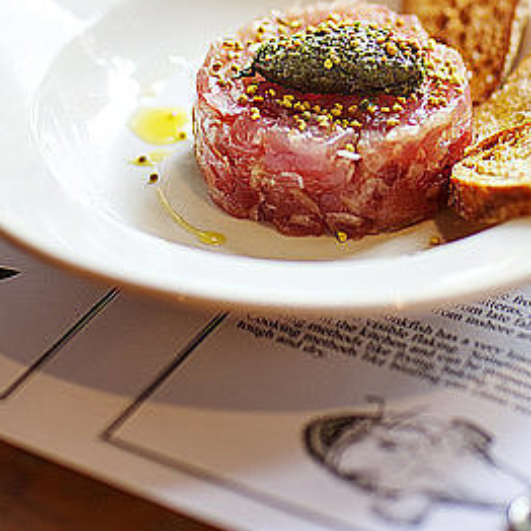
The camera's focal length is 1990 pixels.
Depth of the green pesto topping from the viewer (centimetres)? No need to be exact. Tell me briefly. Answer: 59 centimetres, roughly.
i need the depth for the spot at (521, 5)
Give it in centimetres. No need to be exact. Tell me briefly. Answer: Maybe 67 centimetres.
What is the Euclidean distance between the spot at (521, 5) and the green pesto topping located at (341, 61) (centimetres)? No need to be exact. Tell me briefly. Answer: The distance is about 10 centimetres.
Range to the spot at (142, 278) (centimetres)? No need to be exact. Tell me briefly. Answer: 52 centimetres, roughly.
